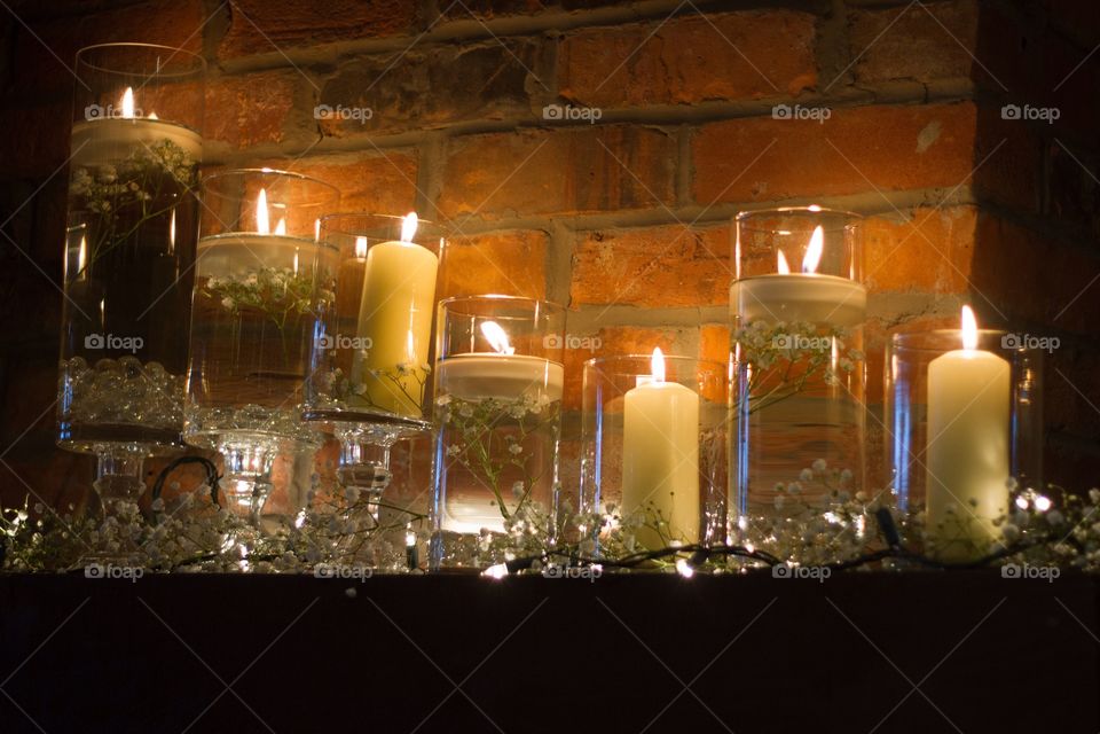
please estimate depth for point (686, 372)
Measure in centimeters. Point (686, 372) sits about 146.8 centimeters away.
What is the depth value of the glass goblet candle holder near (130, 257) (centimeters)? Depth: 159.1 centimeters.
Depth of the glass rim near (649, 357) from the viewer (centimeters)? 146.9 centimeters from the camera.
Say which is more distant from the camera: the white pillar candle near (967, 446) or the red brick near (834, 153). The red brick is further.
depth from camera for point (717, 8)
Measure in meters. The camera is 1.619 meters from point (717, 8).
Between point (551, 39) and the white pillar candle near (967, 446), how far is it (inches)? About 21.4 inches apart.
